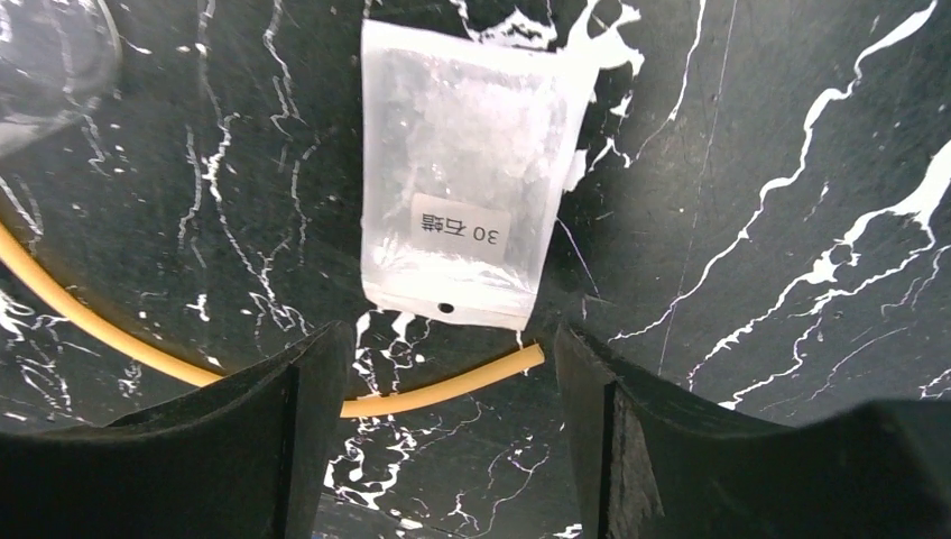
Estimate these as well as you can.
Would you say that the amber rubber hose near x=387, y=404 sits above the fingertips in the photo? no
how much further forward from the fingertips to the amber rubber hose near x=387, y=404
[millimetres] 12 mm
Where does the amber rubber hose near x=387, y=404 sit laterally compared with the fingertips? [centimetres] left 3.1 cm
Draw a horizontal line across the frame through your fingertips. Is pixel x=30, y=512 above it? no
